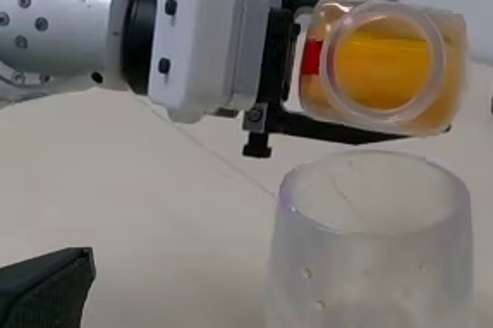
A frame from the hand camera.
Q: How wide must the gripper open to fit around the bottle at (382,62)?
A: Roughly 5.8 centimeters.
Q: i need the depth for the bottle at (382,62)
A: Roughly 23.2 centimeters.
